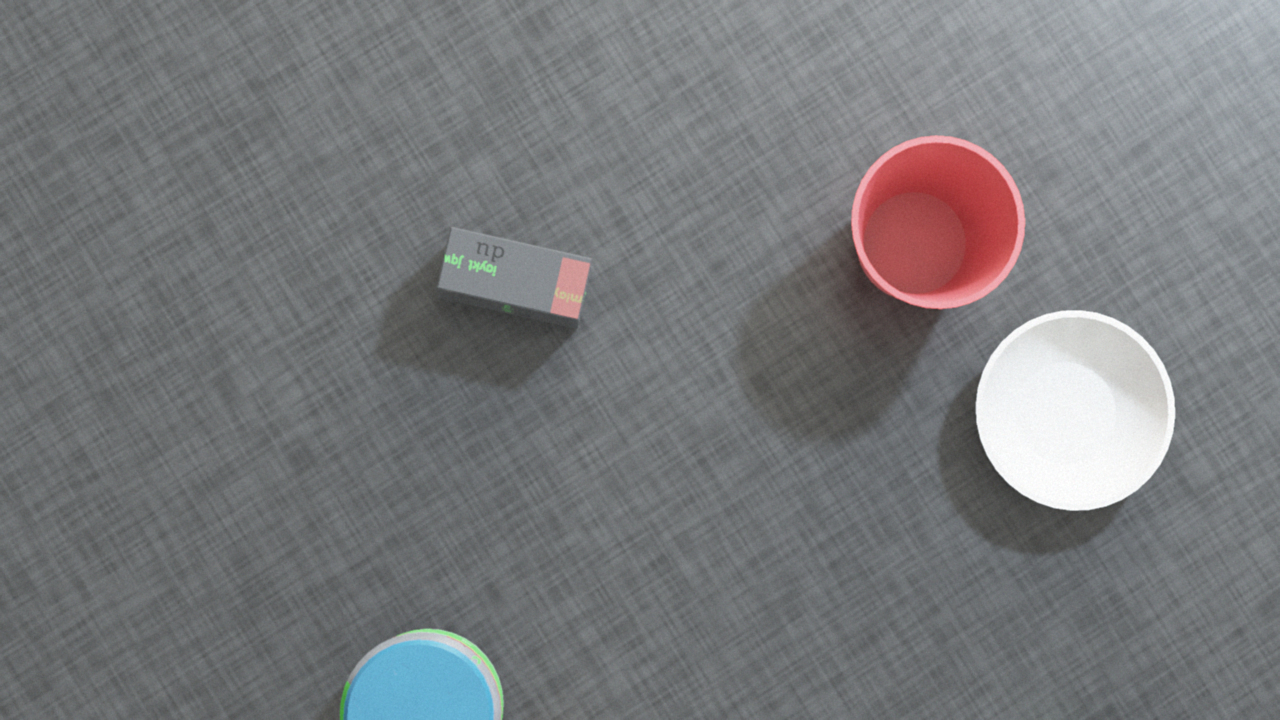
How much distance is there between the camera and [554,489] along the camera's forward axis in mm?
1386

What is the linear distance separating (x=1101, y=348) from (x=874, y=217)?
0.444 feet

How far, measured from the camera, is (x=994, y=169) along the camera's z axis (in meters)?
1.321

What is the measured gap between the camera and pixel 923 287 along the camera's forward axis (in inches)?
55.00

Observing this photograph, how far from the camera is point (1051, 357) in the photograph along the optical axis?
4.575 ft

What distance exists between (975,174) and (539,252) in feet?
0.726

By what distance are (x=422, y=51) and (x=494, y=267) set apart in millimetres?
134

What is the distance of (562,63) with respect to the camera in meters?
1.403

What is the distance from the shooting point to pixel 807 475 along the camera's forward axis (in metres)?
1.391

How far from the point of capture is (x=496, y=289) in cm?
134.4

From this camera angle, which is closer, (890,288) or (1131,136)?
(890,288)

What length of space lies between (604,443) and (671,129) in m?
0.168

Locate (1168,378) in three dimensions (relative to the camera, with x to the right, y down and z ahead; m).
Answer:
(0.269, 0.009, 1.371)

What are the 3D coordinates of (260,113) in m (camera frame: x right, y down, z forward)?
(-0.197, -0.128, 1.396)

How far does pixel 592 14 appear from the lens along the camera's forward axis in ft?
4.613
